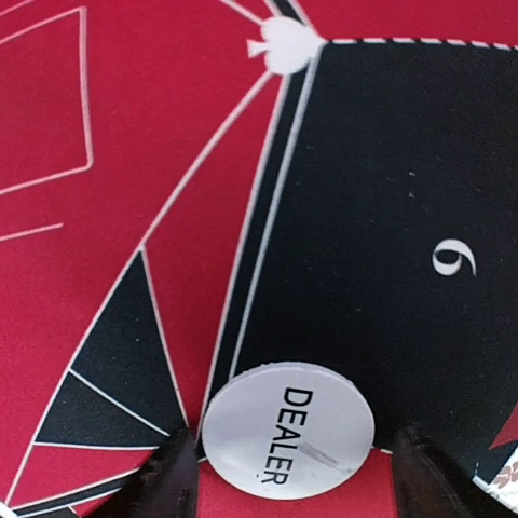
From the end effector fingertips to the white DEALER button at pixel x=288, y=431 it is 0.8 cm.
